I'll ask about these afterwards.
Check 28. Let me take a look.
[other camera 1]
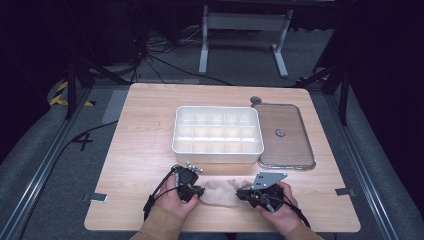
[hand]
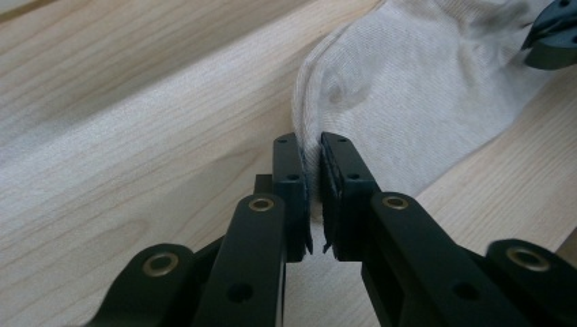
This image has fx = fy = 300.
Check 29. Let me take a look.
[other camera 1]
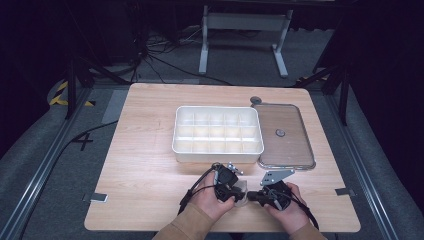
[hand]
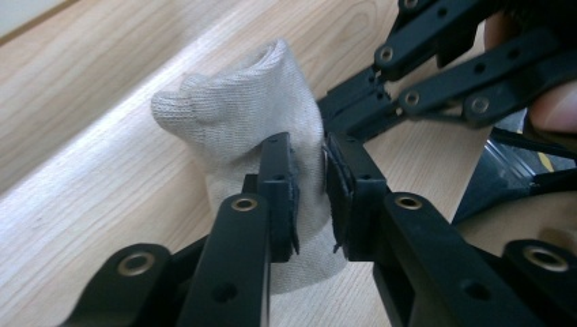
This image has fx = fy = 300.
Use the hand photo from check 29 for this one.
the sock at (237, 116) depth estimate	0.087 m
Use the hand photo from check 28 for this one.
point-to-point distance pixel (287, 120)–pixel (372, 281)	0.072 m
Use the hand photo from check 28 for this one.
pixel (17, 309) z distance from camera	0.092 m
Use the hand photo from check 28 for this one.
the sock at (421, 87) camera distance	0.129 m
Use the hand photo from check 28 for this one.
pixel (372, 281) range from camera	0.074 m
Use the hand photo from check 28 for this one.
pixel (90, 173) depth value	0.103 m
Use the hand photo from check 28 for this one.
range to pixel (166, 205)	0.107 m
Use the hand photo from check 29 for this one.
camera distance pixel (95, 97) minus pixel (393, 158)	-0.045 m
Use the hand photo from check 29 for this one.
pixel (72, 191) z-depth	0.112 m
